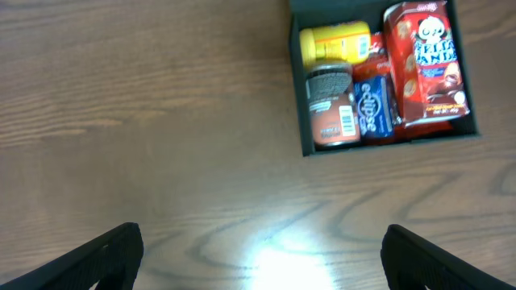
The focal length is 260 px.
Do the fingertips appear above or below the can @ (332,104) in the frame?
below
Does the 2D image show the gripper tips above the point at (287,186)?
no
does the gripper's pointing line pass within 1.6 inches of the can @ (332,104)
no
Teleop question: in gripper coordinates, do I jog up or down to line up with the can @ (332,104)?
down
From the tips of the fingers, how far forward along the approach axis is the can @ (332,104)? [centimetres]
24.2
